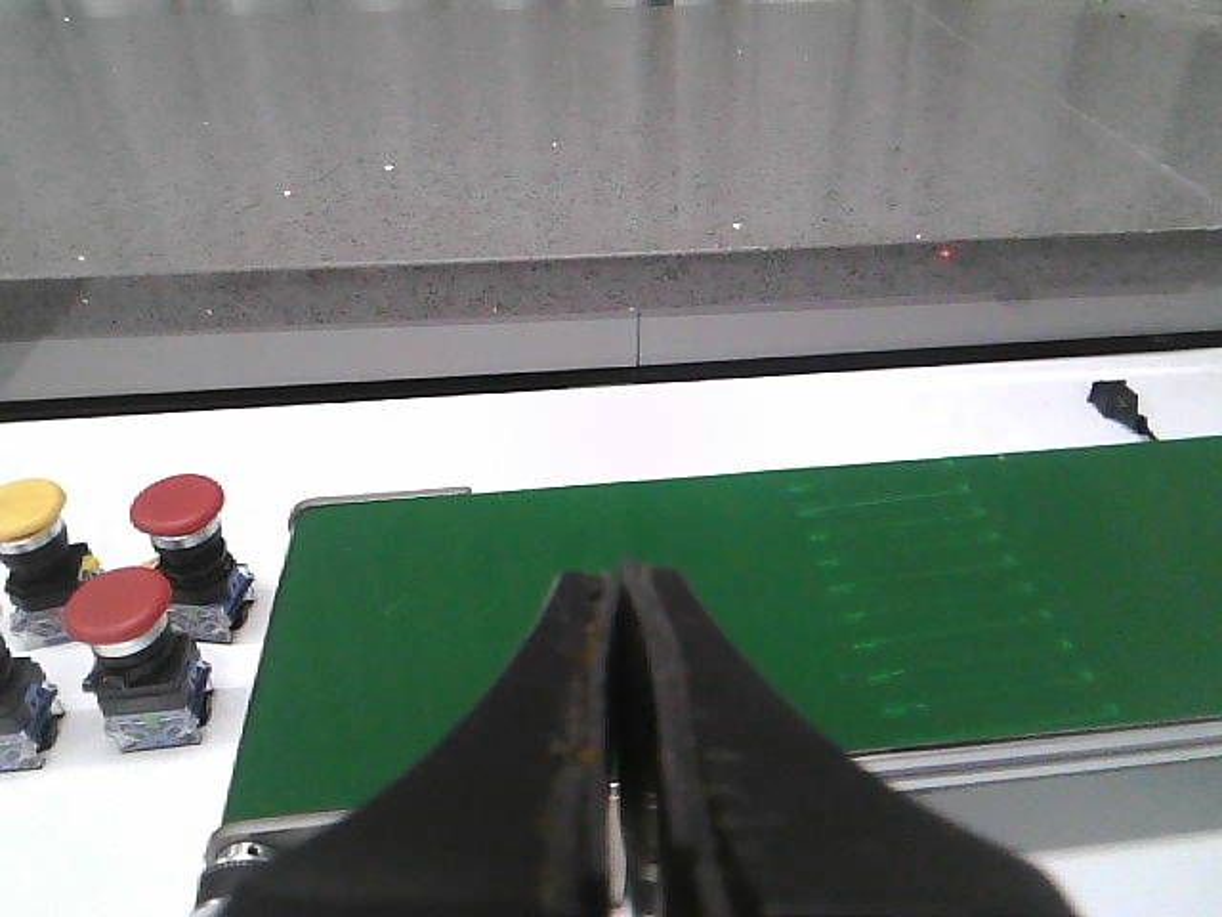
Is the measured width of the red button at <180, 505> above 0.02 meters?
yes
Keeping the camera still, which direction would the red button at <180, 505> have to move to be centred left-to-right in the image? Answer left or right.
right
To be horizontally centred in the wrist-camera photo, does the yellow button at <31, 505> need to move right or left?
right
